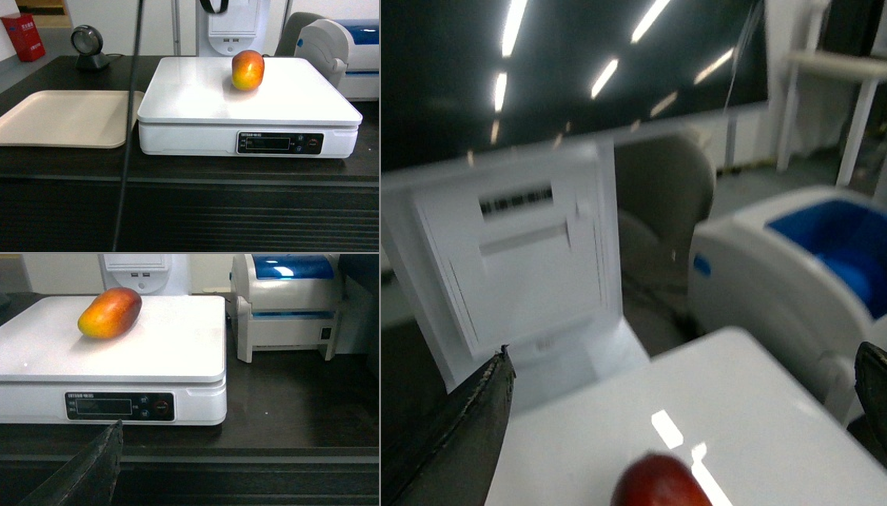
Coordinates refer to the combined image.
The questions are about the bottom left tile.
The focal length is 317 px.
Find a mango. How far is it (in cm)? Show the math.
Position in the image: (110, 312)
Edges: (95, 298), (127, 330)
Size in pixels = sqrt((127 - 95)^2 + (330 - 298)^2) = 45 px
Actual size: about 6.1 cm
Depth = focal length * actual size / size in pixels = 317 * 6.1 / 45 = 43.0 cm
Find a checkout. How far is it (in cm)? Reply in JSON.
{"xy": [259, 495], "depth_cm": 42.0}
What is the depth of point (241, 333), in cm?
53.5
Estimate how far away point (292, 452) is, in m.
0.391
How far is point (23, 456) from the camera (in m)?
0.377
